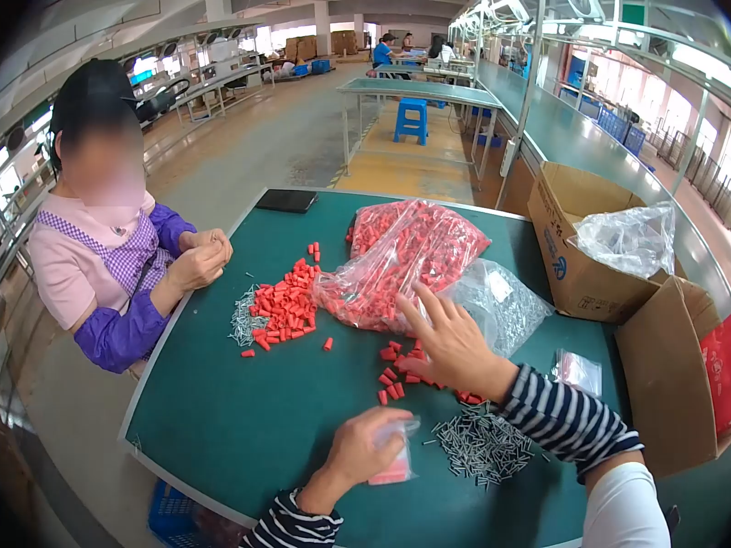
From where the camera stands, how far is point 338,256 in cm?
59.4

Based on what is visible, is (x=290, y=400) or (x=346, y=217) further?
(x=346, y=217)

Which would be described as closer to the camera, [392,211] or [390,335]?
[390,335]

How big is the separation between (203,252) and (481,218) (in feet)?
2.109

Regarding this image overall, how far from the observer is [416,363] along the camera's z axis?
0.347 meters

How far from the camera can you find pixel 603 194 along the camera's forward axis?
57.5 cm

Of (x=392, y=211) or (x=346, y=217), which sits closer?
(x=392, y=211)

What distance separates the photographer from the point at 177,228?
0.588m

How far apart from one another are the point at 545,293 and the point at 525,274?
65mm

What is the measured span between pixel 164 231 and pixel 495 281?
2.541 ft

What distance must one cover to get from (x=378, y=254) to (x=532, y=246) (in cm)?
40.9

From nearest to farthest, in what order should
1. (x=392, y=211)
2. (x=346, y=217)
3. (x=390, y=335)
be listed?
(x=390, y=335) < (x=392, y=211) < (x=346, y=217)

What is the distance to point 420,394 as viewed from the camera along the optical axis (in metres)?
0.400

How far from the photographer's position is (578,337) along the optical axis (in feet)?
1.438

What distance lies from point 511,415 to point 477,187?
6.895 feet

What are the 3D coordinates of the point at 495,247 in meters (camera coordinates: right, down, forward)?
(0.303, -0.062, 0.602)

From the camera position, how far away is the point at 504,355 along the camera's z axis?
1.331 feet

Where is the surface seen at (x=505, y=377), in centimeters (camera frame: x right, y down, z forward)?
(15.9, 11.8, 27.5)

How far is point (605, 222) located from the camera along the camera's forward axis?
376 millimetres

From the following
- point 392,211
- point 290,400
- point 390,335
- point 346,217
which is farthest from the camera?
point 346,217

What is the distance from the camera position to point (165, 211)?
605 mm

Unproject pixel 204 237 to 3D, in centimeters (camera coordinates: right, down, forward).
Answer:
(-35.2, -8.0, 53.8)

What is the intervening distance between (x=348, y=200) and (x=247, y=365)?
475 millimetres
